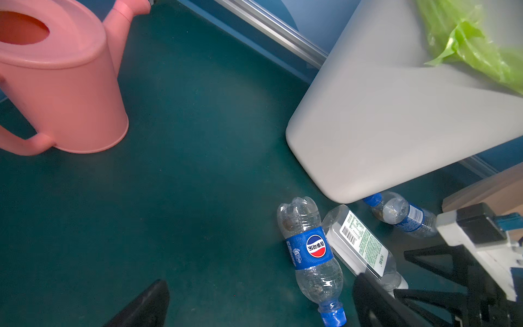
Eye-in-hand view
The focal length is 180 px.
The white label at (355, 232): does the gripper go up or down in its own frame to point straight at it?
In the gripper's own frame, pointing straight at the white label at (355, 232) requires the gripper to move down.
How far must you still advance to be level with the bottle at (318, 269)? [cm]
Along the gripper's pointing direction, the bottle at (318, 269) lies ahead of the fingertips by 10.2 centimetres.
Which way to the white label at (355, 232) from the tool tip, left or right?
Measured against the claw, the white label at (355, 232) lies right.
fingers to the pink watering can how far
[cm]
The Euclidean distance from the gripper fingertips to the pink watering can is 22.4 centimetres.
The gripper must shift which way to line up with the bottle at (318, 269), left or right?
With respect to the fingers, the bottle at (318, 269) is located on the right.
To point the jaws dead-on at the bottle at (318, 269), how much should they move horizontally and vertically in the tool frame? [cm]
To line the gripper up with the bottle at (318, 269) in its own frame, it should move 8.1 centimetres right and 11.5 centimetres down.
